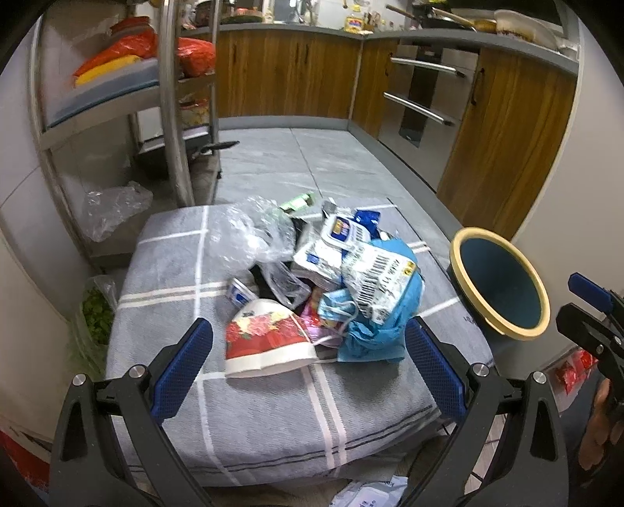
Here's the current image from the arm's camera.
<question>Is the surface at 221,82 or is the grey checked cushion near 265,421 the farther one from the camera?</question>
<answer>The surface at 221,82 is deeper.</answer>
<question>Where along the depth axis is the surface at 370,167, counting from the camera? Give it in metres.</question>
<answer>That's 1.199 metres.</answer>
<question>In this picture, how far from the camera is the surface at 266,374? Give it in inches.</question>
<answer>About 8.3 inches from the camera.</answer>
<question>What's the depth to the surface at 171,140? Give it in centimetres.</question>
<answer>Depth: 33.4 centimetres.</answer>
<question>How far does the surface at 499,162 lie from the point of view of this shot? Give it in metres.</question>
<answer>0.510 metres, roughly.</answer>
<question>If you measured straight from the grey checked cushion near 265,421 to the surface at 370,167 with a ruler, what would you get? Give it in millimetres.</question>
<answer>About 1249 millimetres, straight-line.</answer>
